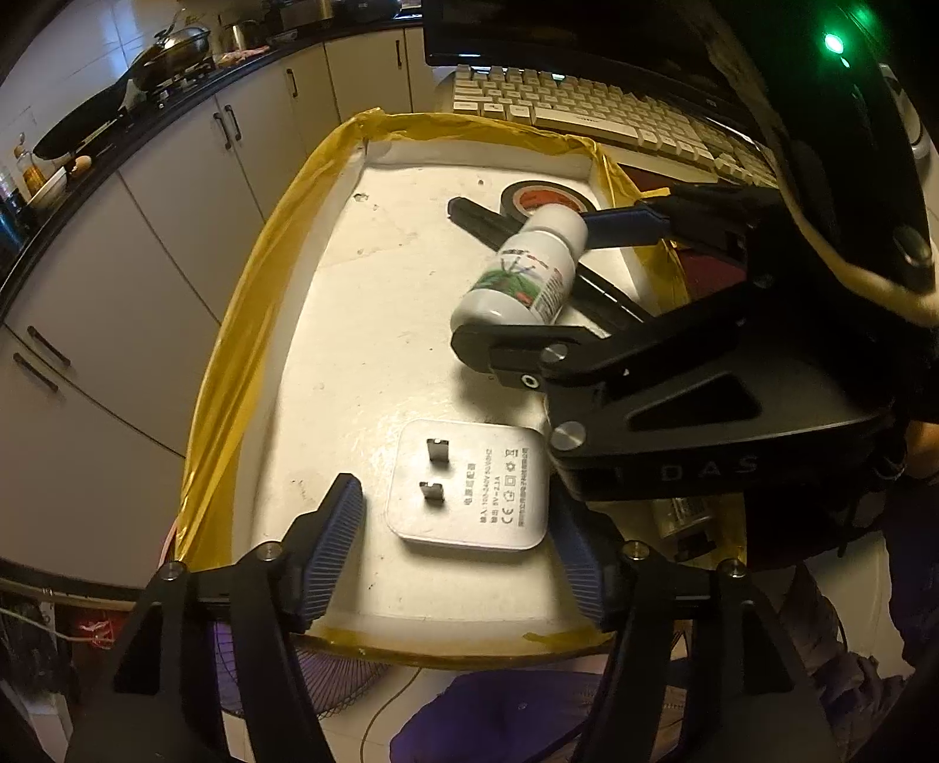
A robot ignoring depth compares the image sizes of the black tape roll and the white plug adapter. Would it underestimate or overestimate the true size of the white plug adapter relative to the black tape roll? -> overestimate
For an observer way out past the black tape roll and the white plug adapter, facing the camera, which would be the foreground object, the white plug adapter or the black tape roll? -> the black tape roll
